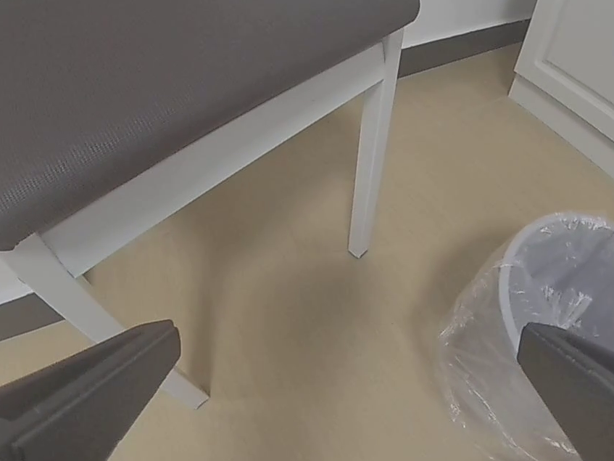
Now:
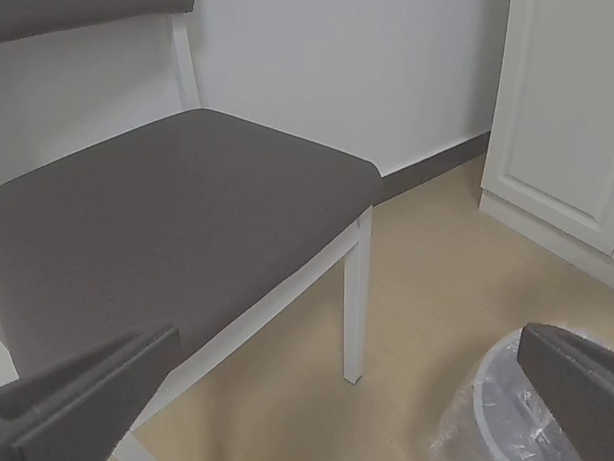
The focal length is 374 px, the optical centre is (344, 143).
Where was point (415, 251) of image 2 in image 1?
[437, 129]
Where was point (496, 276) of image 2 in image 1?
[520, 166]
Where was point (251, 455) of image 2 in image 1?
[241, 325]
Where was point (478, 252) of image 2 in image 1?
[504, 138]
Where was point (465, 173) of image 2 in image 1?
[498, 58]
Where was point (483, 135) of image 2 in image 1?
[522, 21]
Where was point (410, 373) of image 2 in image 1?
[420, 253]
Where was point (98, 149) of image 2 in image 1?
out of view
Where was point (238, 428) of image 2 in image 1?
[231, 295]
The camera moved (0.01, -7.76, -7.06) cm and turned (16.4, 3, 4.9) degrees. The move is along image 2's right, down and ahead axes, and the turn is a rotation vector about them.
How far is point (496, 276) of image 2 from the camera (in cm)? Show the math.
Match in image 1: (520, 166)
Lens distortion: too large to triangulate
Depth by eye ≈ 83.8 cm
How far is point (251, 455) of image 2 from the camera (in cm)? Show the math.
Match in image 1: (241, 325)
Lens distortion: too large to triangulate
Depth by eye ≈ 47.1 cm
